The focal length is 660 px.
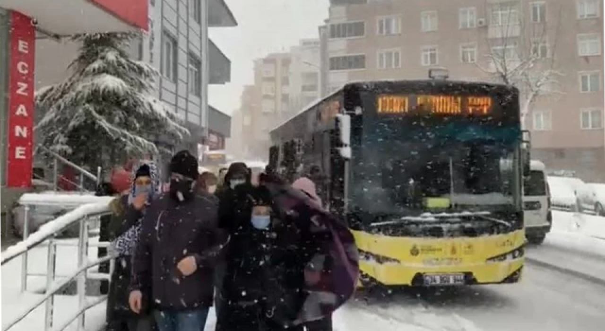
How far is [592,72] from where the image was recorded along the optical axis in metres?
49.8

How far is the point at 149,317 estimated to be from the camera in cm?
445

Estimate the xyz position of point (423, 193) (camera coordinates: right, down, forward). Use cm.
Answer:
(157, 36, 852)

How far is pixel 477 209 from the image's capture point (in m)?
8.53

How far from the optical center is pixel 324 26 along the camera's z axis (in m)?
60.0

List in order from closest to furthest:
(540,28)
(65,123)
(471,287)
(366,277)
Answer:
(366,277) < (471,287) < (65,123) < (540,28)

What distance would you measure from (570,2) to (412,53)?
12710 millimetres

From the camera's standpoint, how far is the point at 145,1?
12508 mm

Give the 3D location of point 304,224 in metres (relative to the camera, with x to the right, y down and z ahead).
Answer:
(0.01, 0.35, 3.93)

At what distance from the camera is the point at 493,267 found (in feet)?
27.7

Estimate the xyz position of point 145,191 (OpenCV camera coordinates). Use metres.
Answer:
(-1.16, 0.19, 4.87)

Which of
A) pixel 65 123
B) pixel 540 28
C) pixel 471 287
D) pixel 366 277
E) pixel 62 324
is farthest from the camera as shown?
pixel 540 28

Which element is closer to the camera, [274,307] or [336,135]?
[274,307]

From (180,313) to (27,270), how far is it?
264cm

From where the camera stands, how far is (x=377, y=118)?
8.75 metres

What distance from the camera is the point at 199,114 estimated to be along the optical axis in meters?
31.6

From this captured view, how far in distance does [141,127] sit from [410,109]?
318 inches

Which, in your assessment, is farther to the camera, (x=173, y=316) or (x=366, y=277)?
(x=366, y=277)

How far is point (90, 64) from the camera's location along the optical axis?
588 inches

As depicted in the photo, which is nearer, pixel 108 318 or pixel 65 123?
pixel 108 318

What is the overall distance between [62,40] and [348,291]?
43.9 feet

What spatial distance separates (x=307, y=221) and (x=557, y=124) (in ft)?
169

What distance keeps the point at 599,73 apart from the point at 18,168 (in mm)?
46872
